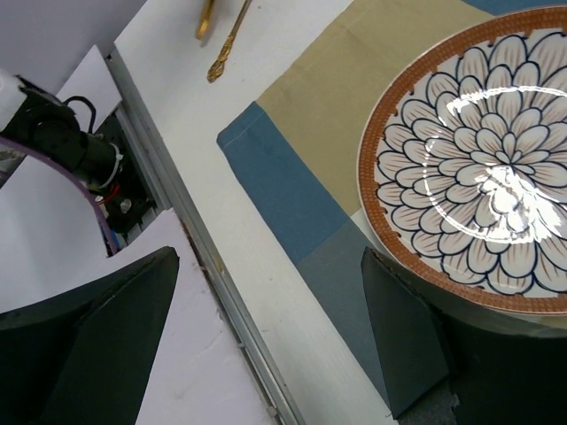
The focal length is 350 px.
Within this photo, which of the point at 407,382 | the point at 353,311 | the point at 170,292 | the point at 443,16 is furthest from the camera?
the point at 443,16

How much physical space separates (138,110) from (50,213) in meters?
0.233

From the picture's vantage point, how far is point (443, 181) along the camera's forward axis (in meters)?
0.262

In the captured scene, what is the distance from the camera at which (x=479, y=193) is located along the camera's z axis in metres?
0.247

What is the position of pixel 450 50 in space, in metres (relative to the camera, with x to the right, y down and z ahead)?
(0.128, -0.128, 0.263)

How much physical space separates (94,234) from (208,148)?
22.1cm

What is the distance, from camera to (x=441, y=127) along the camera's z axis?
0.272 meters

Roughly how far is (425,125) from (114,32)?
2.051 feet

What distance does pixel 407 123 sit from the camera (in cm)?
27.9

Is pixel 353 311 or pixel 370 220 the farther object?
pixel 353 311

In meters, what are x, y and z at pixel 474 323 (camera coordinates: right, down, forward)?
(0.040, 0.022, 0.072)

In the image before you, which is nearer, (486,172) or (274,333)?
(486,172)

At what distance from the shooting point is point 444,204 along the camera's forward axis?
0.257 m

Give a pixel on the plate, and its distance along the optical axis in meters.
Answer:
[478, 158], 0.253 meters

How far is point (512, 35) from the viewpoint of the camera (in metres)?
0.248

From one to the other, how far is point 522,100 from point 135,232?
0.426m

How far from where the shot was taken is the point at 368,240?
0.284 m

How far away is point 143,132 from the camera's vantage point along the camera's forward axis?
496 mm
